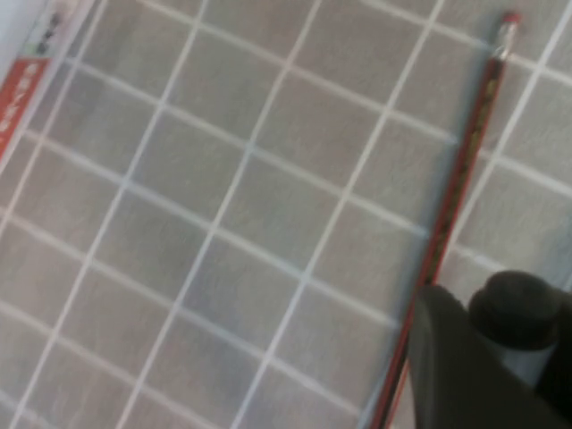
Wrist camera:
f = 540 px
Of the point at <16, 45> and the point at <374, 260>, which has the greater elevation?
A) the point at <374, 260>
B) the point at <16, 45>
B)
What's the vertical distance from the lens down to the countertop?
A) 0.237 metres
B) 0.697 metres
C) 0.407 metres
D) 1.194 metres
A)
